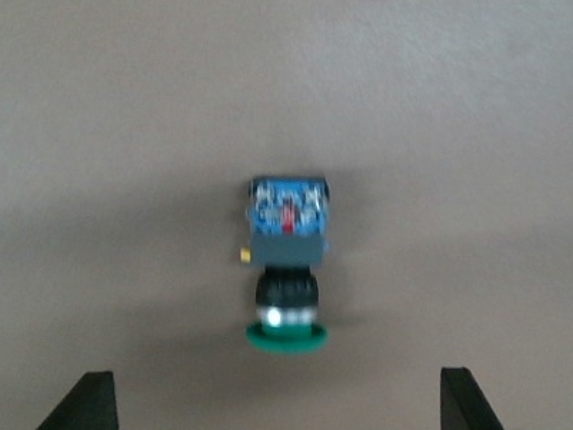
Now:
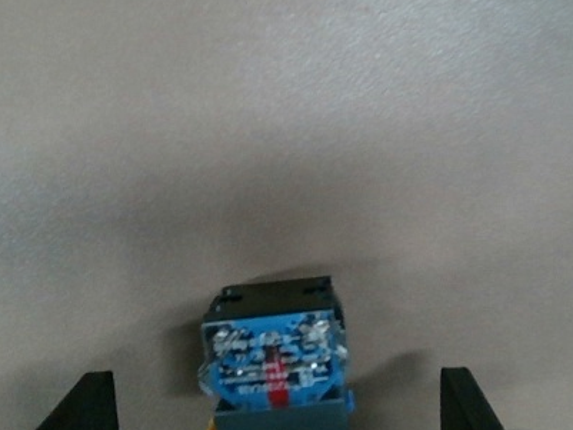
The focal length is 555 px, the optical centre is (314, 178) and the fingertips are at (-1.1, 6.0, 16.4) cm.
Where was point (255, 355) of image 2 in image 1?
[278, 203]
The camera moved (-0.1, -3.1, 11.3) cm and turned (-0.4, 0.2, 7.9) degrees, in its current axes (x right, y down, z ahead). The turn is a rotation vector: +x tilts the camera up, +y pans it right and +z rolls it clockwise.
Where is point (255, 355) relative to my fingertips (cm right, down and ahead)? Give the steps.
In image 1: (278, 203)
Lens distortion: small
Without the rotation = (278, 203) rotated by (0.4, -0.2, -7.9) degrees = (280, 204)
Disparity in y = 204 - 355 = -151 px
Pixels from centre = 204 - 178 = 26 px
Depth = (focal length · move down - pixels from centre · move ahead) / disparity = (555 · (-3.1) - 26 · 11.3) / (-151) = (-1720.5 - 293.8) / (-151) = -2014.3 / (-151) = 13.3 cm
Right of the camera = (x - centre x) · depth / focal length = (255 - 314) · 13.3 / 555 = -1.4 cm
Down from the camera = (y - centre y) · depth / focal length = (355 - 178) · 13.3 / 555 = 4.2 cm
Offset = (right, down, depth) - fingertips = (-1.4, 4.2, 13.3) - (-1.1, 6.0, 16.4) = (-0.3, -1.8, -3.1) cm
Is that point where the fingertips would close? no
